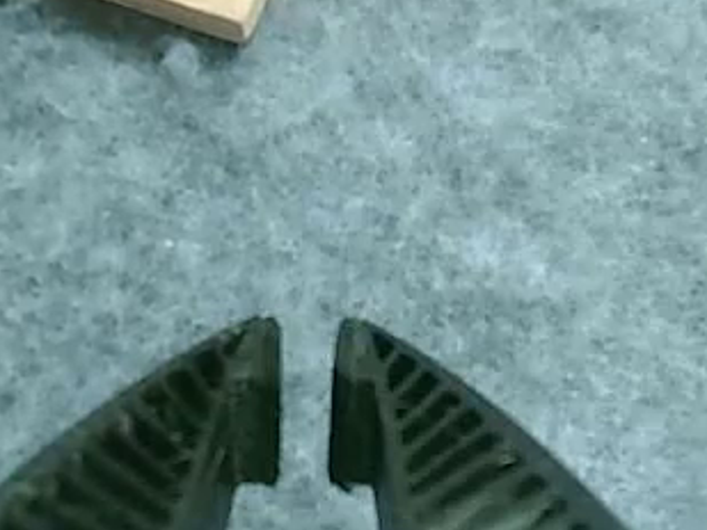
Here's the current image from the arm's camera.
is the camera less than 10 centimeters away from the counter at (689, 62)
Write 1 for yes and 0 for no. 0
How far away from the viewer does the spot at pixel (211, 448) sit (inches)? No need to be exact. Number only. 4
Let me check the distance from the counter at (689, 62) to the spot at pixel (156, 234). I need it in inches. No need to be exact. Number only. 3
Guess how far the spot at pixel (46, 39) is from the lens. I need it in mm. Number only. 150
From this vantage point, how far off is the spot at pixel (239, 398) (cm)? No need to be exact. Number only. 11
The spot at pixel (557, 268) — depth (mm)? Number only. 148
